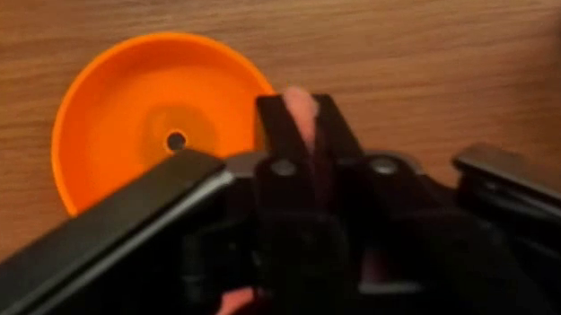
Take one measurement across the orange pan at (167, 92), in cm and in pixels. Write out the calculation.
Real size: about 8.3 cm
Edges: (50, 146), (258, 70)
Size in the image = sqrt((258 - 50)^2 + (146 - 70)^2) = 221 px
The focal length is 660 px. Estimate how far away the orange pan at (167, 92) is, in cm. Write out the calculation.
Depth = focal length * real size / size in the image = 660 * 8.3 / 221 = 24.8 cm
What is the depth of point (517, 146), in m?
0.250
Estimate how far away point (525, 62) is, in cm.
25.1
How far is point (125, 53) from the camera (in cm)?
24.8
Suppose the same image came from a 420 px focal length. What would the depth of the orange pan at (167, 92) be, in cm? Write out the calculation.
Depth = focal length * real size / size in the image = 420 * 8.3 / 221 = 15.8 cm
